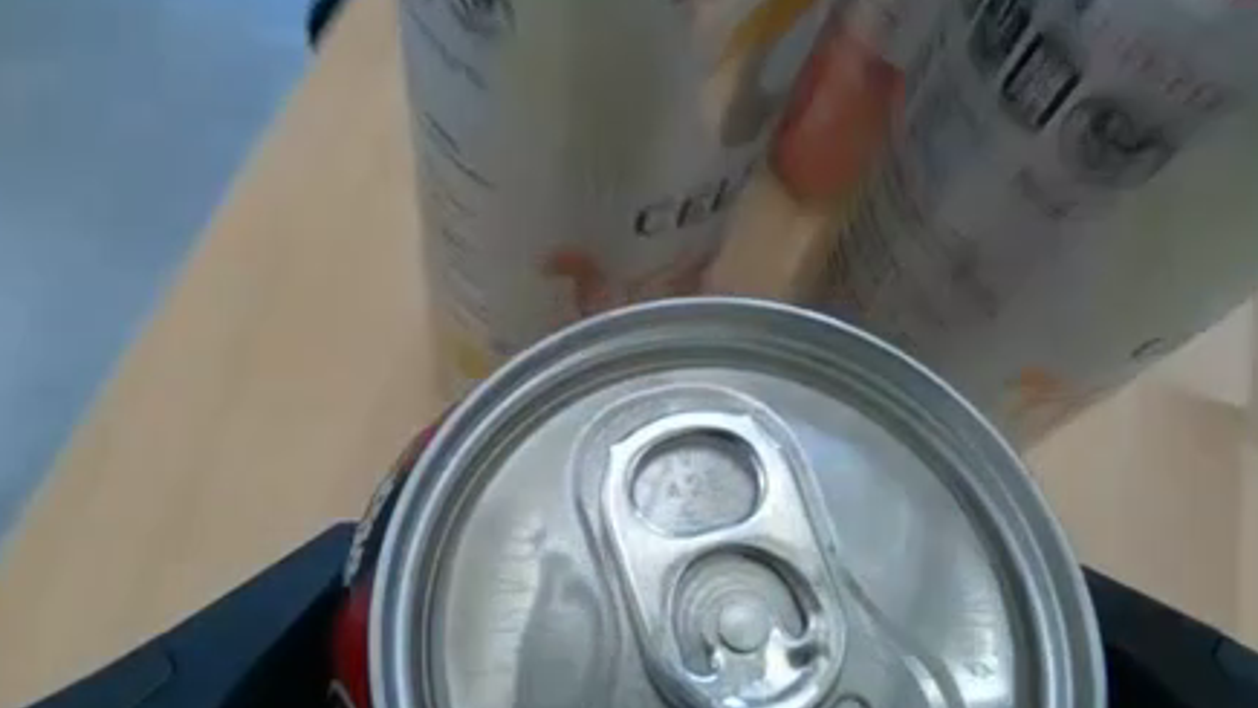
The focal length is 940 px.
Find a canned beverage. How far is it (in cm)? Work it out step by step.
Position in the image: (718, 689)
Opposite edges: (349, 600), (1089, 607)
Span in the image = √((1089 − 349)² + (607 − 600)²) = 740 px
True span ≈ 5.9 cm
Depth = focal length × true span / span in the image = 940 × 5.9 / 740 = 7.5 cm
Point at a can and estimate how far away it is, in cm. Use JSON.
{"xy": [1187, 88], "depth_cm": 9.0}
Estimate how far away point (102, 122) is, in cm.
146.4
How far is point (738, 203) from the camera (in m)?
0.144
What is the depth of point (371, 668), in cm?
7.1
